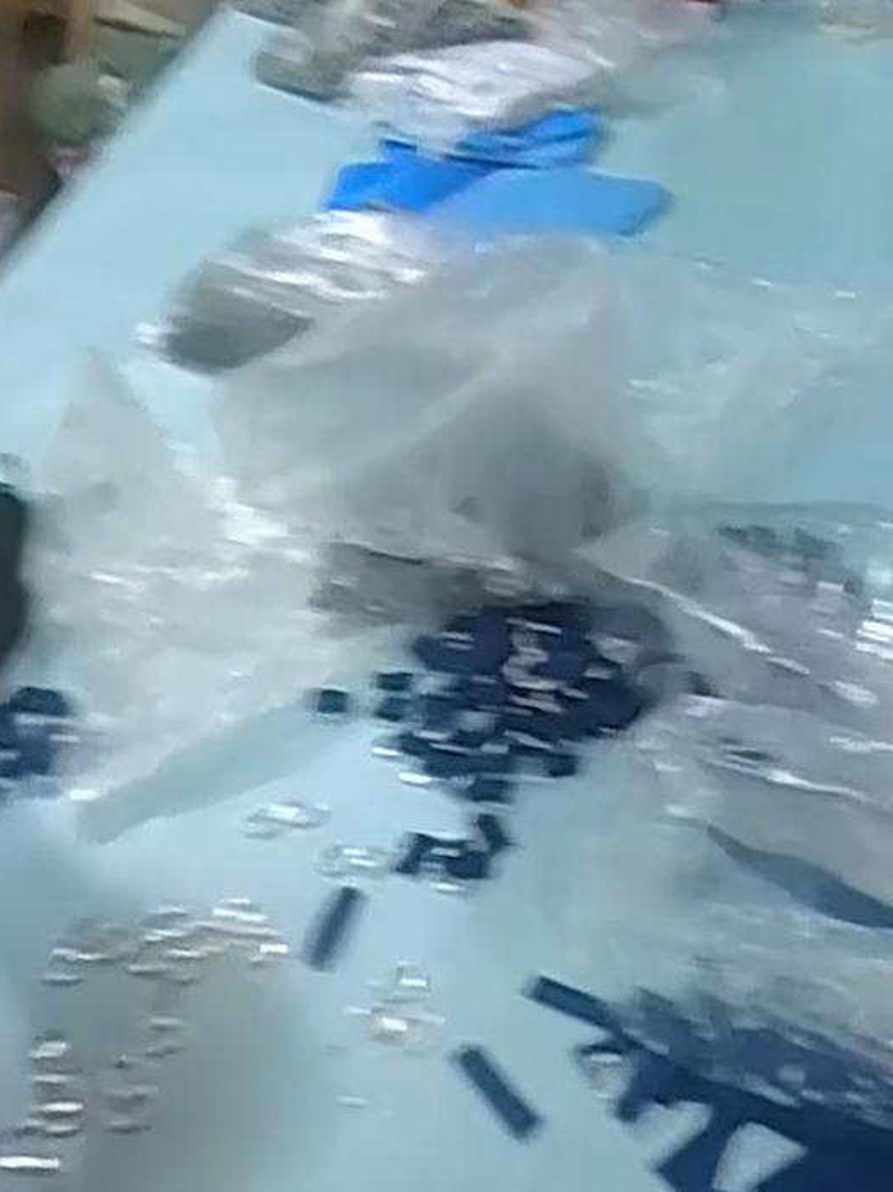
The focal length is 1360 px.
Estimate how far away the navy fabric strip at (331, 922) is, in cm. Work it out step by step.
Opposite edges: (353, 885), (313, 969)
True size ~ 4.2 cm
Size in the image = sqrt((353 - 313)**2 + (969 - 885)**2) = 93 px
Depth = focal length * true size / size in the image = 1360 * 4.2 / 93 = 61.4 cm
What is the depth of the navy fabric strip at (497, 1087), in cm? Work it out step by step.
Opposite edges: (460, 1049), (533, 1135)
True size ~ 4.4 cm
Size in the image = sqrt((533 - 460)**2 + (1135 - 1049)**2) = 113 px
Depth = focal length * true size / size in the image = 1360 * 4.4 / 113 = 53.0 cm
